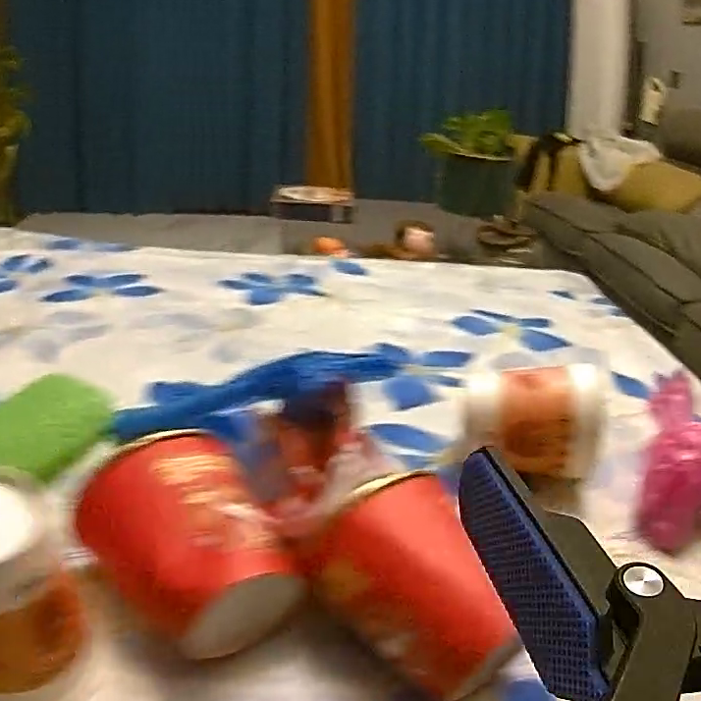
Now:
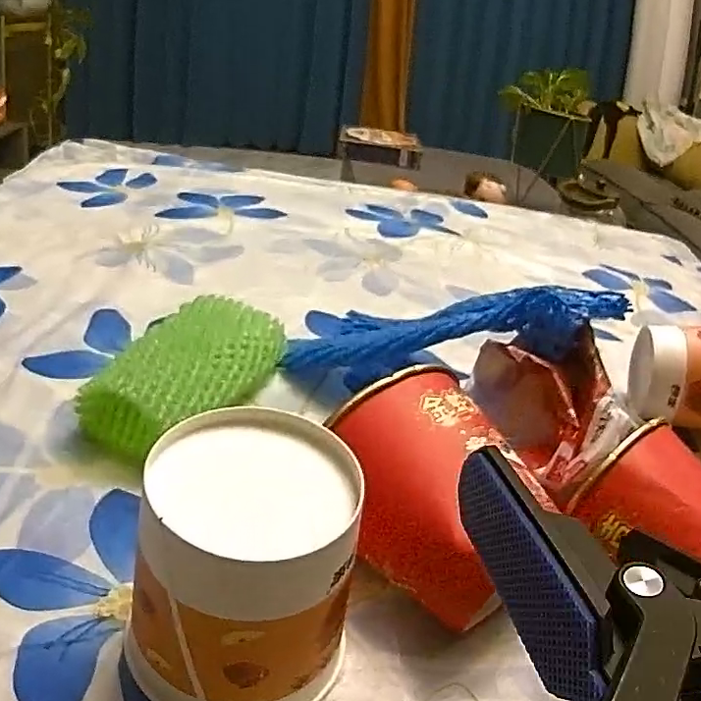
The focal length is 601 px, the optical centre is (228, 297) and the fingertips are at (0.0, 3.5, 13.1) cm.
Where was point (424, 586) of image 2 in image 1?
[163, 617]
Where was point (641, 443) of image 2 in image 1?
[386, 493]
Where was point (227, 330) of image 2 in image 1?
[54, 403]
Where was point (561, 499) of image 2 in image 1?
[297, 545]
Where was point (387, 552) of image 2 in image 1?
[131, 587]
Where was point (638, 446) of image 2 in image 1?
[381, 496]
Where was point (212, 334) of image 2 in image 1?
[40, 407]
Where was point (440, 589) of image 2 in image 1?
[167, 620]
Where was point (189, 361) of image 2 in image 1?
[17, 431]
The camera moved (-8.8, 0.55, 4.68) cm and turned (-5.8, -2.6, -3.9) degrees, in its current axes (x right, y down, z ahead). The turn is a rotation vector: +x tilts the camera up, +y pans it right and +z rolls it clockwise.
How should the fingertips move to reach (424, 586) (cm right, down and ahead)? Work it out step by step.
Same point in image 1: (163, 617)
Lens distortion: too large to triangulate
Depth by eye ≈ 16.8 cm
Right of the camera ≈ 6.2 cm
Down from the camera ≈ 9.2 cm
From the fingertips = (right, down, depth) - fingertips = (6.2, 9.2, 16.8) - (0.0, 3.5, 13.1) = (6.2, 5.7, 3.7) cm
Between the fingers? no
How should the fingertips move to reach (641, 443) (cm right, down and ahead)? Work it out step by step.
Same point in image 1: (386, 493)
Lens distortion: too large to triangulate
Depth by eye ≈ 17.7 cm
Right of the camera ≈ 15.1 cm
Down from the camera ≈ 5.3 cm
From the fingertips = (right, down, depth) - fingertips = (15.1, 5.3, 17.7) - (0.0, 3.5, 13.1) = (15.1, 1.8, 4.6) cm
Between the fingers? no
